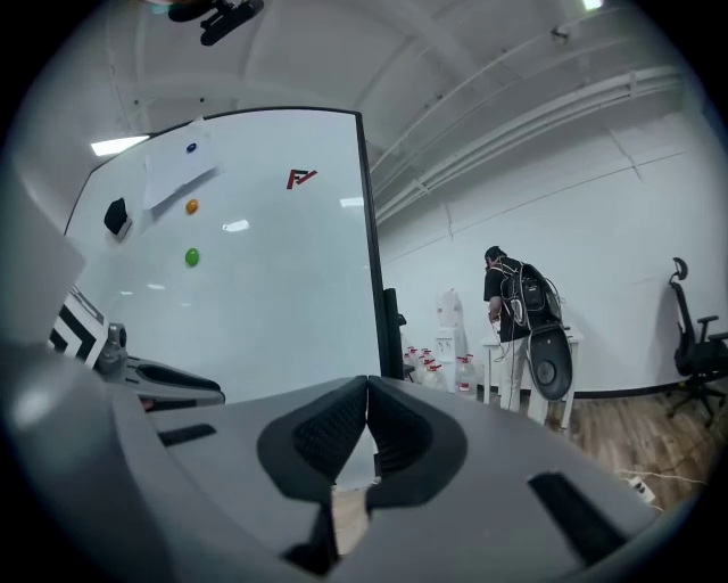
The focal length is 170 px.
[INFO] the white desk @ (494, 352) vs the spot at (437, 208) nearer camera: white desk @ (494, 352)
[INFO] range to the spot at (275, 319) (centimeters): 26
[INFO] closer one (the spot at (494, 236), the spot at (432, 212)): spot at (494, 236)
